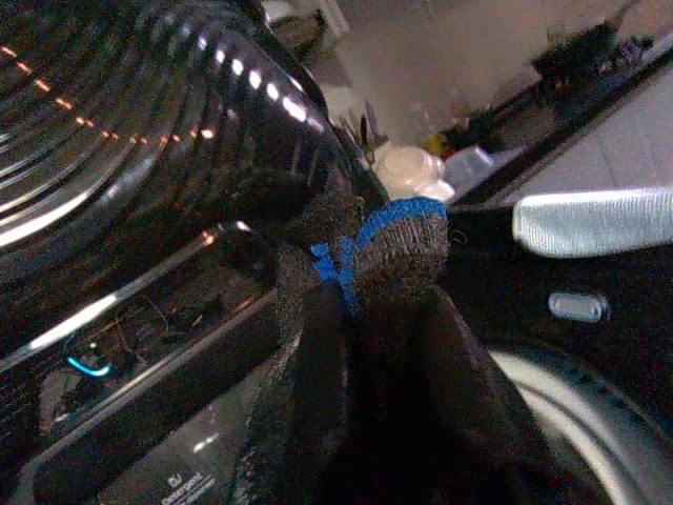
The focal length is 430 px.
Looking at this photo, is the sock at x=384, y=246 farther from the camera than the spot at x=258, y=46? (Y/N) N.
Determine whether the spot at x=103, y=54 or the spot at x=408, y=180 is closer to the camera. spot at x=103, y=54
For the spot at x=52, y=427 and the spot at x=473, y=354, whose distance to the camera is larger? spot at x=52, y=427
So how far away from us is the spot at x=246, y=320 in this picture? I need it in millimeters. 367
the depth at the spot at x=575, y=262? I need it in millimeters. 271
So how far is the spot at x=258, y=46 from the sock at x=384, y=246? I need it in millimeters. 369
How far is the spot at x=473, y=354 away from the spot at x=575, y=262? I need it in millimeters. 245
